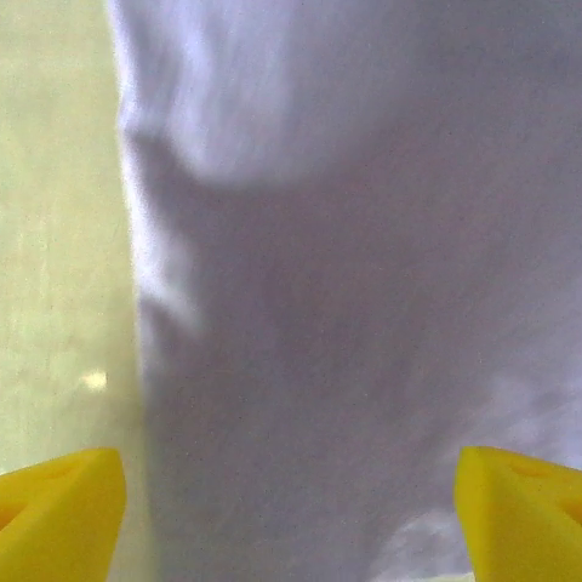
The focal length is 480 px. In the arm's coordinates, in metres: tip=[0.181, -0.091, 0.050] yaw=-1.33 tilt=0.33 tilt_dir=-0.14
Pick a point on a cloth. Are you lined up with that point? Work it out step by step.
Cloth: at (404, 206)
Where the gripper would land: (271, 404)
Gap right in the image ≈ 0.034 m
Gap up in the image ≈ 0.052 m
Image right, in the arm's axes = (cos(yaw), sin(yaw)) = (cos(-1.33), sin(-1.33)) = (0.238, -0.971)
Image up, in the arm's axes = (-sin(yaw), cos(yaw)) = (0.971, 0.238)
Move = gap right · image right + gap up · image up = 0.034 · (0.238, -0.971) + 0.052 · (0.971, 0.238) = (0.059, -0.021) m
New position = tip + move = (0.181, -0.091) + (0.059, -0.021) = (0.240, -0.112) m
Length of the move = √(0.059² + (-0.021)²) = 0.063 m
Lined up (within 0.02 m)? 0.063 ≥ 0.02, so no
